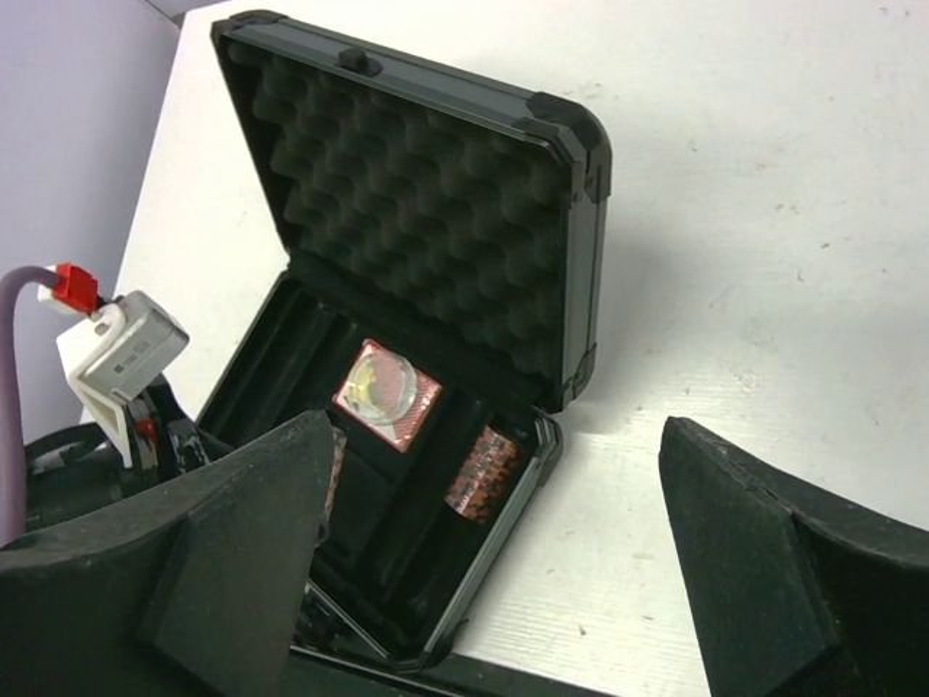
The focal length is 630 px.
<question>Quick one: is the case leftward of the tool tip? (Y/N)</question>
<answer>Y.</answer>
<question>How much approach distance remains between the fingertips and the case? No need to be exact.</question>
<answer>To be level with the case, the gripper must still advance 11 in.</answer>
